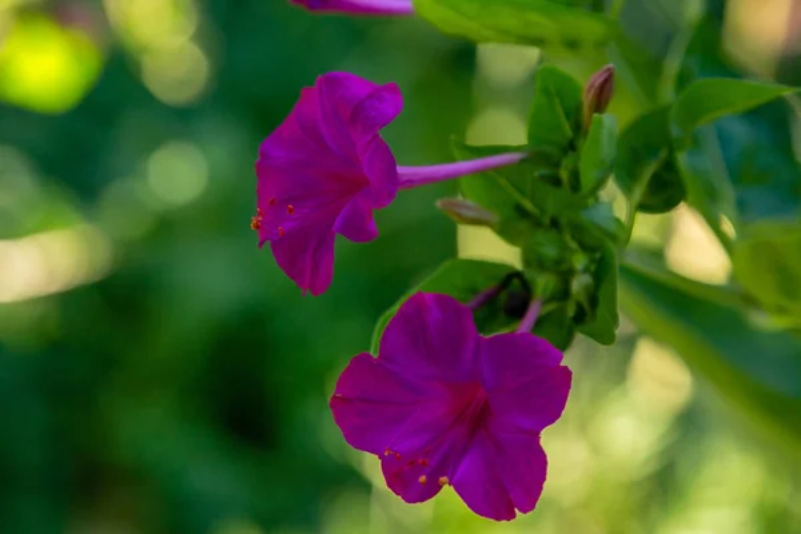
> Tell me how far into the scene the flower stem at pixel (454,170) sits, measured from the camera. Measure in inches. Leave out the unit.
7.0
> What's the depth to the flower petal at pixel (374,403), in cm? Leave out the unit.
17.1
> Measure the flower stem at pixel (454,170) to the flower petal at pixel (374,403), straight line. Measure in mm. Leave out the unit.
30
